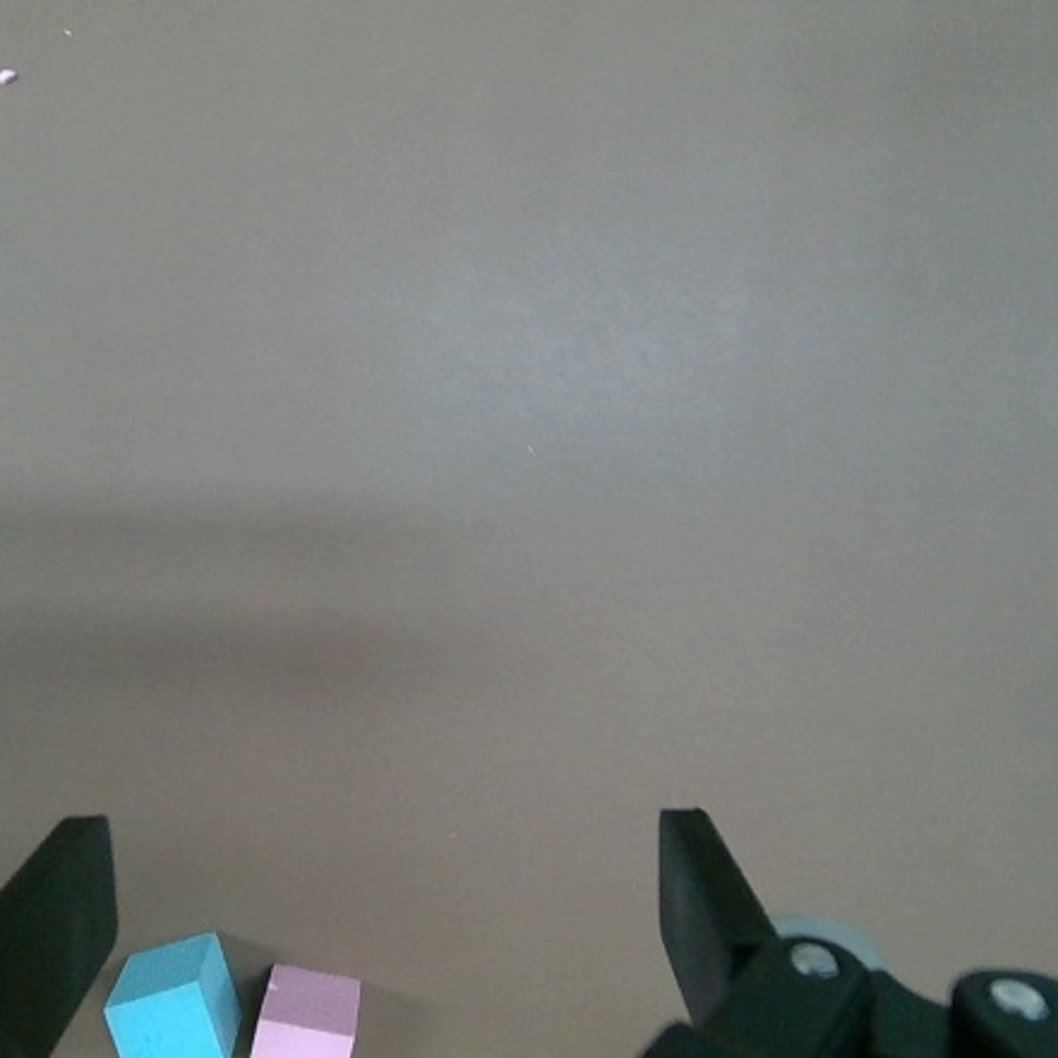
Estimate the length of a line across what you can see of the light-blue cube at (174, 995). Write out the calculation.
Real size: about 7.8 cm
Edges: (111, 995), (236, 995)
Size in the image = 236 - 111 = 125 px
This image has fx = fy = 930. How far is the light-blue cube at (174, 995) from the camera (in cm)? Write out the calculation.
Depth = focal length * real size / size in the image = 930 * 7.8 / 125 = 58.0 cm
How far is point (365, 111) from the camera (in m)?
0.570
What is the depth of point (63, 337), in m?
0.576
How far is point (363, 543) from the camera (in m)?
0.589
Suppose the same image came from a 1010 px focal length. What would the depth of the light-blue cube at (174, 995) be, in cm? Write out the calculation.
Depth = focal length * real size / size in the image = 1010 * 7.8 / 125 = 63.0 cm
